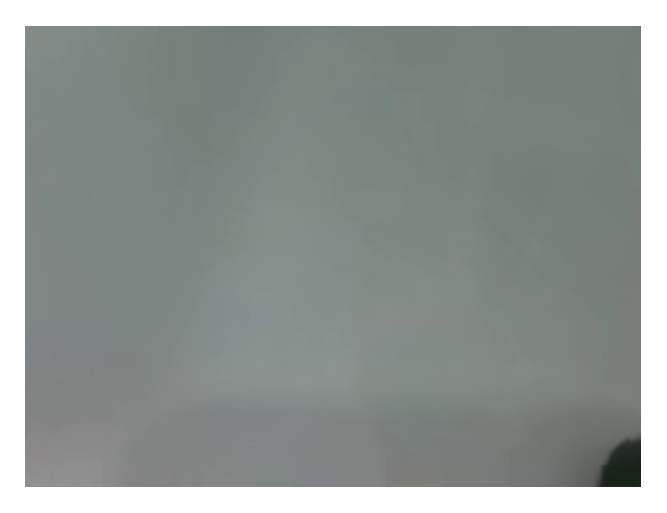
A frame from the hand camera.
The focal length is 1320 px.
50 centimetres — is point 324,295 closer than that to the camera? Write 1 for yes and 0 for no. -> 1
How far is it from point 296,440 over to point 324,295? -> About 2.7 centimetres
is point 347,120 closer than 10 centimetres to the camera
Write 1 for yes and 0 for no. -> 0
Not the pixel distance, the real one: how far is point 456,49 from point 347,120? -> About 3.1 centimetres
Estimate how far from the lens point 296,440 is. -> About 23.4 centimetres
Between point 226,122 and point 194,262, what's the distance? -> About 2.8 centimetres
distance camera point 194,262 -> About 23.4 centimetres
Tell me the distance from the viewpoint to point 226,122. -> About 24.3 centimetres
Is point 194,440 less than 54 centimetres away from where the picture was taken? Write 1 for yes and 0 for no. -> 1
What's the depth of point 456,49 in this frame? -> About 26.8 centimetres
